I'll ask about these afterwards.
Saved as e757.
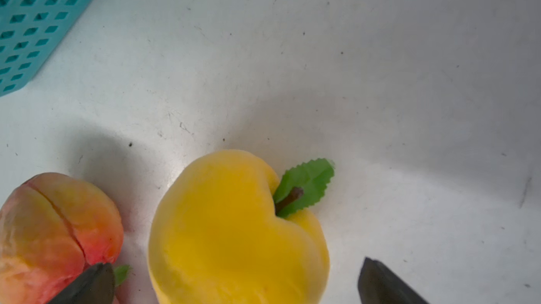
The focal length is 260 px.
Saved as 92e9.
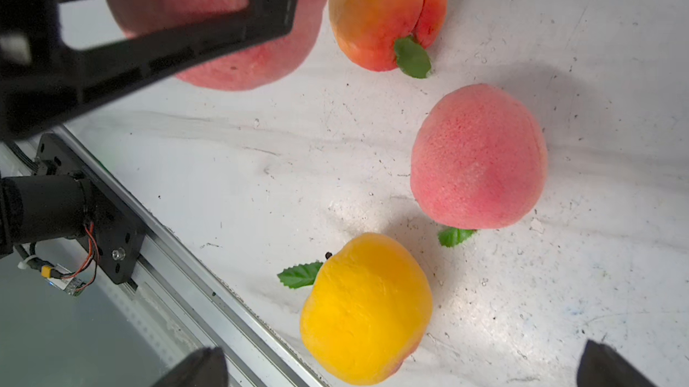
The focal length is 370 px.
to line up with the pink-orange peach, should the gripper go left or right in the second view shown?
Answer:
Right
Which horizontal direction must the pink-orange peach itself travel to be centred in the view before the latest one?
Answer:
Right
